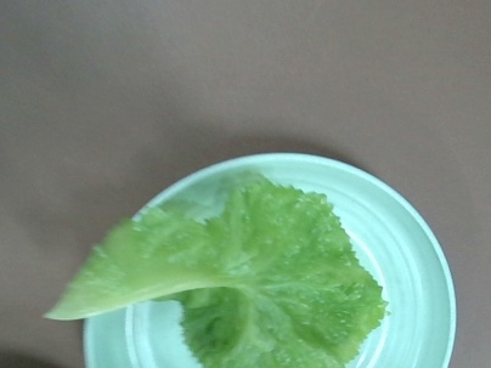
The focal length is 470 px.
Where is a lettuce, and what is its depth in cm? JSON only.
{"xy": [276, 293], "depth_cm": 24.8}
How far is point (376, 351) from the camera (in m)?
0.277
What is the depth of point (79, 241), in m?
0.251
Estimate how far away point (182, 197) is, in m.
0.231
